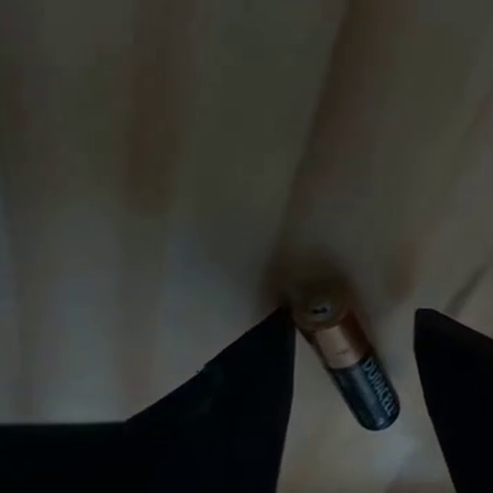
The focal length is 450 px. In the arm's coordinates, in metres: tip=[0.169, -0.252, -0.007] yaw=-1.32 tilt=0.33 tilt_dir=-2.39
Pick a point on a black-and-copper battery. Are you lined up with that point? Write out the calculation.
Black-and-copper battery: pixel (341, 363)
Spot straight below the gripper: (353, 325)
Error right in the image ≈ -0.004 m
Error up in the image ≈ -0.004 m
Image right, in the arm's axes = (cos(yaw), sin(yaw)) = (cos(-1.32), sin(-1.32)) = (0.248, -0.969)
Image up, in the arm's axes = (-sin(yaw), cos(yaw)) = (0.969, 0.248)
Move = error right × image right + error up × image up = -0.004 × (0.248, -0.969) + (-0.004) × (0.969, 0.248) = (-0.005, 0.003) m
New position = tip + move = (0.169, -0.252) + (-0.005, 0.003) = (0.164, -0.249) m
Length of the move = √((-0.005)² + 0.003²) = 0.006 m
Lined up (within 0.02 m)? 0.006 < 0.02, so yes
